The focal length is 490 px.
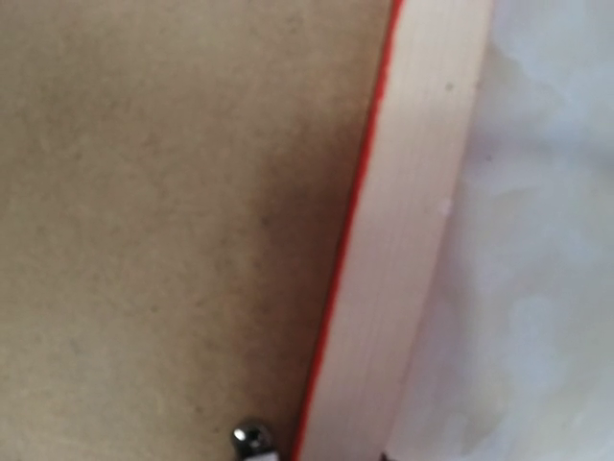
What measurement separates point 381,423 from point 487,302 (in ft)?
0.115

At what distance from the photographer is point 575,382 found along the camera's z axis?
0.348 ft

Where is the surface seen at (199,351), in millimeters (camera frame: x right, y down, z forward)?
(-20, 23, 92)

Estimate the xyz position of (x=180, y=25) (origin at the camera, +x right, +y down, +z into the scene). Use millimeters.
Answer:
(-22, -37, 83)

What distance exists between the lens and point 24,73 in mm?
82

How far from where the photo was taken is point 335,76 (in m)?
0.085

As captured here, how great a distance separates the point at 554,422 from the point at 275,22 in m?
0.110

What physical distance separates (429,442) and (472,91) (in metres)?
0.077

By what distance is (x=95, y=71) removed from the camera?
83 millimetres

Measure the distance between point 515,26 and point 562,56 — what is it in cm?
1.2

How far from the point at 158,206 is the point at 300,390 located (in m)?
0.045

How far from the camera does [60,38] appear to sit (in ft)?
0.267

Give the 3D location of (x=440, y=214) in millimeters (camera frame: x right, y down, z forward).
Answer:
(24, -3, 82)

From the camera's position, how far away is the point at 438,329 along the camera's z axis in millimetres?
101

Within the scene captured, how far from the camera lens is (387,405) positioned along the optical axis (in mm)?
87

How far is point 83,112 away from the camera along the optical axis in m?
0.084

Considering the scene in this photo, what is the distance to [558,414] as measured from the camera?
0.107m

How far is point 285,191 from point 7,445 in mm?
84
